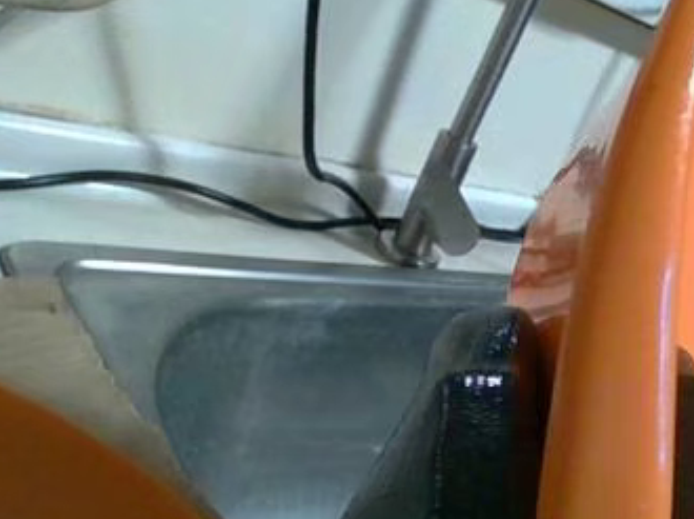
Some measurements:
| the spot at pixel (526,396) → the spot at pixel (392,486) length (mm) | 15 |
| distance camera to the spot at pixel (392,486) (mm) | 64 |
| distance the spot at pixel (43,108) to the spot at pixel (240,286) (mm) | 135 |
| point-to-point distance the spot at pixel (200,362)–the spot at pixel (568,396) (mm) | 376 |
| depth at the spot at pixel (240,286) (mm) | 452 |
